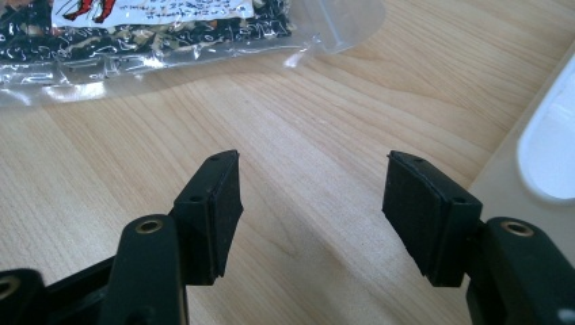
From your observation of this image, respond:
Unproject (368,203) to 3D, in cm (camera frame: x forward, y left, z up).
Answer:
(14.4, -4.0, -2.0)

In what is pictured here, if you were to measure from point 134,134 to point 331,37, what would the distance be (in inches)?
5.48

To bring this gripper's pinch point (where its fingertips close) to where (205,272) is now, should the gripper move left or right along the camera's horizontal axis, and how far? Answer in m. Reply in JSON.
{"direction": "left", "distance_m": 0.029}

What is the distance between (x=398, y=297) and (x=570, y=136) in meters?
0.142

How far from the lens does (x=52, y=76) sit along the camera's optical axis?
163 mm

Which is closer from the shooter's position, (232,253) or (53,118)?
(232,253)

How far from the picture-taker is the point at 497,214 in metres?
0.144

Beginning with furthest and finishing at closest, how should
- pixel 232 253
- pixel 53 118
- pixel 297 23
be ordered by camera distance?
pixel 297 23 → pixel 53 118 → pixel 232 253

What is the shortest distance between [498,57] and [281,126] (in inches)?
6.25

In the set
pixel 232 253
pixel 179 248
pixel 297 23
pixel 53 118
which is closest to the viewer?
pixel 179 248

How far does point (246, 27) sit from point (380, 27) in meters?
0.096

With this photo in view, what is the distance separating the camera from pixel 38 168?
0.145 m

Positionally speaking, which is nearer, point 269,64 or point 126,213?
point 126,213

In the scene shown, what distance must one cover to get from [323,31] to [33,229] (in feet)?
0.647

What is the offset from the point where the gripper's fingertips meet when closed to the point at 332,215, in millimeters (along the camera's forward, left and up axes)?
(28, -13, -19)

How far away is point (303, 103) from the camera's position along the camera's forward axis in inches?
6.77

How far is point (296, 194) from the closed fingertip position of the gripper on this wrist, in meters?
0.034

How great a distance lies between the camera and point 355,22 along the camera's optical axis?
0.209 m

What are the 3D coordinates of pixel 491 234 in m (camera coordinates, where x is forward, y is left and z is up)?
(0.065, -0.046, -0.016)

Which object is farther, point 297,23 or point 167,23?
point 297,23

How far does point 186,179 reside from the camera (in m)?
0.146

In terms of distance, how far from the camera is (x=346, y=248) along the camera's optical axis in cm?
13.4

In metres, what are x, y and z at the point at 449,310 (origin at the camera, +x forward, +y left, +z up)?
(0.123, -0.069, -0.063)

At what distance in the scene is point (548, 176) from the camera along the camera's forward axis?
6.10 inches

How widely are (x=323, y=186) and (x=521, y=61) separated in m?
0.169

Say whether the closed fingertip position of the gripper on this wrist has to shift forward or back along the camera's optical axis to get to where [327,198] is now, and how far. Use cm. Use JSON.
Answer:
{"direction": "forward", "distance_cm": 3.2}

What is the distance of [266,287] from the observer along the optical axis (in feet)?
0.408
